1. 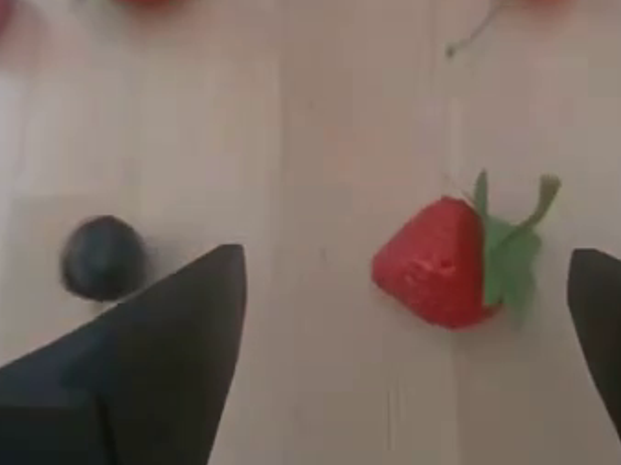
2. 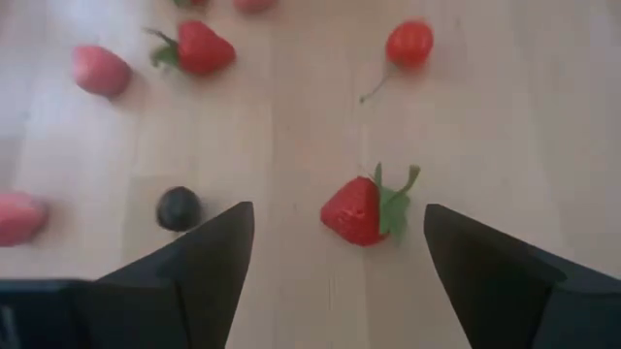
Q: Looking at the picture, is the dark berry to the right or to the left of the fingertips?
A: left
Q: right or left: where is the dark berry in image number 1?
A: left
